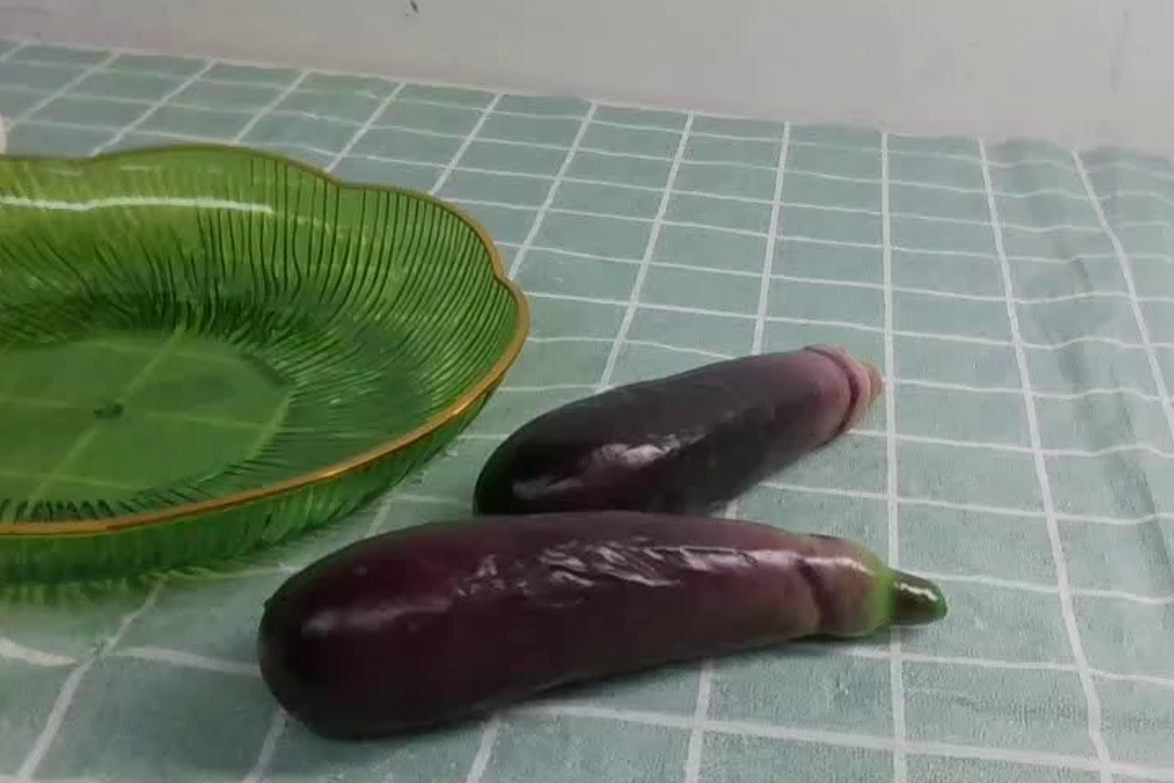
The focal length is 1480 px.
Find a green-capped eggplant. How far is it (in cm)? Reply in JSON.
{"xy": [450, 619], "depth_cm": 32.2}
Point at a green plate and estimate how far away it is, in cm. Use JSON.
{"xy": [44, 369], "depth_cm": 46.4}
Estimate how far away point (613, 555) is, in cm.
34.2
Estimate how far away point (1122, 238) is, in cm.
62.6
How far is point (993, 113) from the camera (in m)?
0.722
